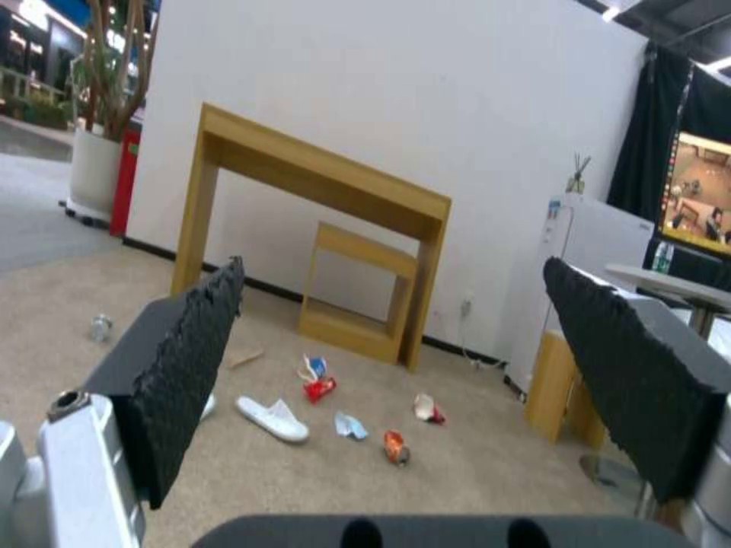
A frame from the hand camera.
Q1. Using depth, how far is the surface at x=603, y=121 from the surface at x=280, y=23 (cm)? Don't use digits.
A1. two hundred thirty-seven centimetres

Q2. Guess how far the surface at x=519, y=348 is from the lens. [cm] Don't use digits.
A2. two hundred thirty-seven centimetres

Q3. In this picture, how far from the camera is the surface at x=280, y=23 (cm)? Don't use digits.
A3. two hundred thirty-eight centimetres

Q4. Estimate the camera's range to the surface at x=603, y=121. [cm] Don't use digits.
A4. two hundred seventy-one centimetres

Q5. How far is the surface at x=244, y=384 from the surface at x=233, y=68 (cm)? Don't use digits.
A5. one hundred seventy-one centimetres

